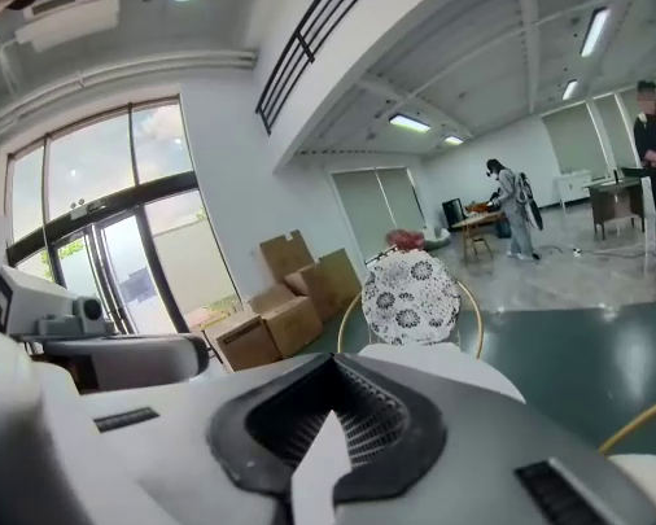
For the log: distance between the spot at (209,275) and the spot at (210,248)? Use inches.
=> 15.0 inches
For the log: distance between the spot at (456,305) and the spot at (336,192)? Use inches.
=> 126.9 inches
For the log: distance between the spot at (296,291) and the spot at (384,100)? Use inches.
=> 112.5 inches
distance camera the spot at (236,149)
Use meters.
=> 2.542 meters
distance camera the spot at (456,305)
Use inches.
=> 23.4 inches
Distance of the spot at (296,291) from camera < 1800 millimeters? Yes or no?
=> no
